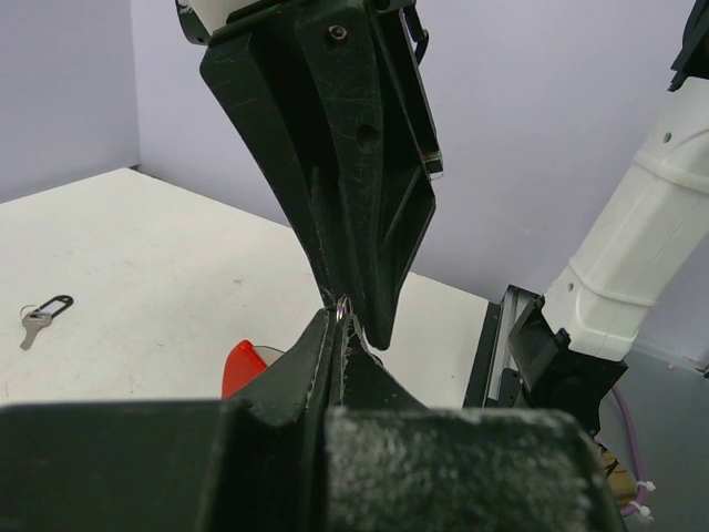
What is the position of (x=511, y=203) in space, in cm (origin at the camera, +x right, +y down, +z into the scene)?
(23.2, -9.9, 63.4)

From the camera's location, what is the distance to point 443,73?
0.589 meters

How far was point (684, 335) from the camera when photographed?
24.04 inches

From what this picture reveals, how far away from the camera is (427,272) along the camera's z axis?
736 mm

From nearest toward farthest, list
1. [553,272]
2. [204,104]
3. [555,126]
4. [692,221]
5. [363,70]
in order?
[363,70], [692,221], [555,126], [553,272], [204,104]

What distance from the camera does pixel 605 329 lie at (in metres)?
0.323

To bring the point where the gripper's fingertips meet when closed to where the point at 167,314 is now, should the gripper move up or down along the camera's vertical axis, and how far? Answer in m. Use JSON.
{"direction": "down", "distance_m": 0.033}

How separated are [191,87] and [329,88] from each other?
2.318 feet

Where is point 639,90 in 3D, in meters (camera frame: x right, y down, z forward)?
(0.345, -0.217, 0.516)

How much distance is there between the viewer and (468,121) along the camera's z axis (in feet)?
1.984

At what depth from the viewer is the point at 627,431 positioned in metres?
0.478

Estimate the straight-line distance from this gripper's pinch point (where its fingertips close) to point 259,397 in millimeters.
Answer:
73

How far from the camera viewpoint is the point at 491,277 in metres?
0.697

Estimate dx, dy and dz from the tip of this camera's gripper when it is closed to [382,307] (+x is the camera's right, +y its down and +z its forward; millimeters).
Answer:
(17, -3, 16)

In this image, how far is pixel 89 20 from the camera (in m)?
0.663

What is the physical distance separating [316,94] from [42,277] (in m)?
0.500

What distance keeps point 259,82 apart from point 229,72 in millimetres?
11

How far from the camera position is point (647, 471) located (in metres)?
0.436

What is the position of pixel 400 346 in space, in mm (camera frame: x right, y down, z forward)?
(58, 91, 528)

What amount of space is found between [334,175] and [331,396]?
0.112 m

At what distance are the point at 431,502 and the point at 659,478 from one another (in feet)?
1.768

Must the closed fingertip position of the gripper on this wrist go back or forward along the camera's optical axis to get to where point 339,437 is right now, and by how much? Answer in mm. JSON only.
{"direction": "back", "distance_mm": 116}

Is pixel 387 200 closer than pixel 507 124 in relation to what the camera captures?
Yes

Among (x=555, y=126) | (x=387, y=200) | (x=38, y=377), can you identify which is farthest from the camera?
(x=555, y=126)

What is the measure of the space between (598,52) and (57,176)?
0.817 metres

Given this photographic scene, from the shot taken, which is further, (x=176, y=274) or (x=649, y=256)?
(x=176, y=274)

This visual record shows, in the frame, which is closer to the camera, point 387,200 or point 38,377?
point 387,200
